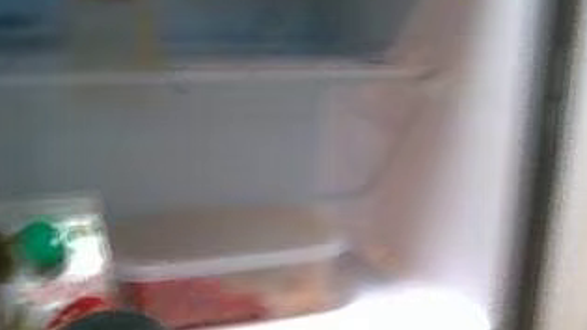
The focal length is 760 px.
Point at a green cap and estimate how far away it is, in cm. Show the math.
Pixel: (43, 247)
Opposite edges: (33, 223), (51, 270)
Size in pixels = √((51 - 33)² + (270 - 223)²) = 50 px
Actual size ≈ 3.1 cm
Distance = focal length × actual size / size in pixels = 760 × 3.1 / 50 = 47.1 cm
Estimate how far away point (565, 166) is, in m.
0.482
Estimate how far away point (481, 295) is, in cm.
58.1
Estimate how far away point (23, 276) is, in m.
0.454
